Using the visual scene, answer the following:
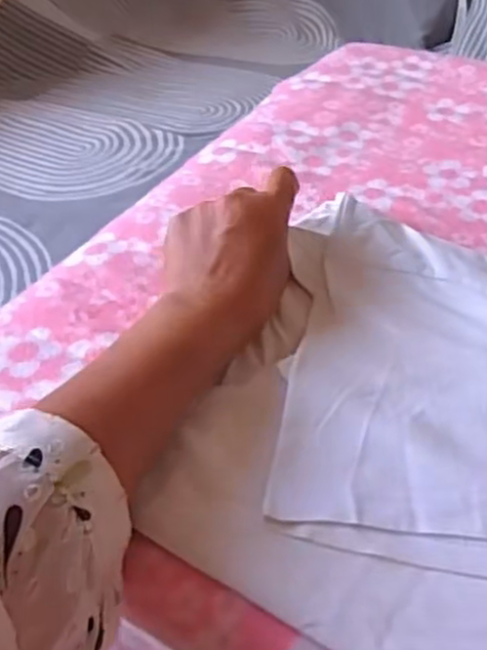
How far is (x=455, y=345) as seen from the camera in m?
0.434

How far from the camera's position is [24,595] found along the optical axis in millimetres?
281

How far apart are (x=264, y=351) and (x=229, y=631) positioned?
16.3cm

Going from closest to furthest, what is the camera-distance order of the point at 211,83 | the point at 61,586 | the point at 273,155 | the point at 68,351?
the point at 61,586 → the point at 68,351 → the point at 273,155 → the point at 211,83

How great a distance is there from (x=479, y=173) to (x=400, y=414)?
276 millimetres

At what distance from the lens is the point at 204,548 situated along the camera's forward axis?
354 millimetres

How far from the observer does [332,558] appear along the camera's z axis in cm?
34.3

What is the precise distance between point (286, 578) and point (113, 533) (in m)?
0.078

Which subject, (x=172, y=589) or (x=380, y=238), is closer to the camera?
(x=172, y=589)

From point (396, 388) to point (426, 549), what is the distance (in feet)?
0.306

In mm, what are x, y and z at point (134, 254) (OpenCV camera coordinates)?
(-79, -52, 536)

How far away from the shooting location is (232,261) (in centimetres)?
43.3

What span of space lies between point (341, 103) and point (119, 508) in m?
0.482

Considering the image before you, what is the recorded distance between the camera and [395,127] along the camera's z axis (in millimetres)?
648

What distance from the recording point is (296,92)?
710 mm

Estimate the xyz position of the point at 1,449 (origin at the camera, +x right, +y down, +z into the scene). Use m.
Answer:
(-0.099, 0.050, 0.317)

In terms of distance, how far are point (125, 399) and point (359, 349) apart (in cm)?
14.4

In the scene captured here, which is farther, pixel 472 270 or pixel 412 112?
pixel 412 112

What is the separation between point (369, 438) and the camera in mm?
385

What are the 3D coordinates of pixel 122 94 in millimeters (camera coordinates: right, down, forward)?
(-224, -428, 1344)

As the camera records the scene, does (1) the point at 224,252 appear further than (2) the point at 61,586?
Yes

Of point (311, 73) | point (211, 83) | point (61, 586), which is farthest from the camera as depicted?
point (211, 83)

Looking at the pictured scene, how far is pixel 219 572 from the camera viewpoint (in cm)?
34.7
